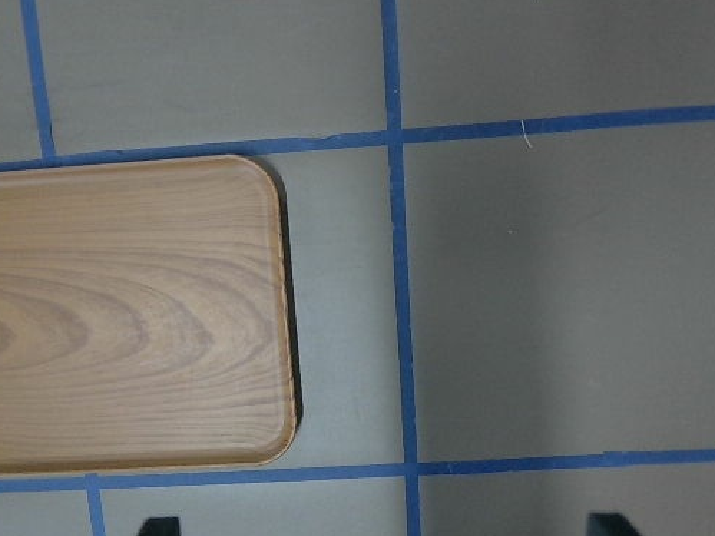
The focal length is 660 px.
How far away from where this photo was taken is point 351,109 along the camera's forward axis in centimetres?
45.5

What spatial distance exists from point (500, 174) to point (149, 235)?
24.9 cm

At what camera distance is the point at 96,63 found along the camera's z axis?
0.453m

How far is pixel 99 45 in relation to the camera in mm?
451

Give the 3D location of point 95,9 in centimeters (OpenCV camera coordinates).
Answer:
(-17.8, -17.6, 44.8)

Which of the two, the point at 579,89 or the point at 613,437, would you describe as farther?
the point at 613,437

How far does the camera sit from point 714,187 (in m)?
0.458

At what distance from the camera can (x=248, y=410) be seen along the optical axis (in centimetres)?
48.2

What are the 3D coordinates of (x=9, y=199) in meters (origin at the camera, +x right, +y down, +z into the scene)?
(-0.249, -0.049, 0.465)

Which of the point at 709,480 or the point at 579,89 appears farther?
the point at 709,480

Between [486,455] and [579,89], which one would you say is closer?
[579,89]

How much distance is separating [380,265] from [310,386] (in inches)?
4.02

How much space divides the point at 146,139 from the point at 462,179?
0.722 ft

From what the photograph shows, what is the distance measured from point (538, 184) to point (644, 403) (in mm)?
175

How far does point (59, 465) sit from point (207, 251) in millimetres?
203

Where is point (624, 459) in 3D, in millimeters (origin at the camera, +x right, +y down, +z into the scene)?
(193, 139, 483)

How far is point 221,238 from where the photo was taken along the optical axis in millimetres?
466

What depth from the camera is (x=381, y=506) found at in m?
0.491

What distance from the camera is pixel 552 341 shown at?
1.552ft

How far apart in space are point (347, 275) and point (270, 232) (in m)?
0.062

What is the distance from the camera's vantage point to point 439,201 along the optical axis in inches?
18.17
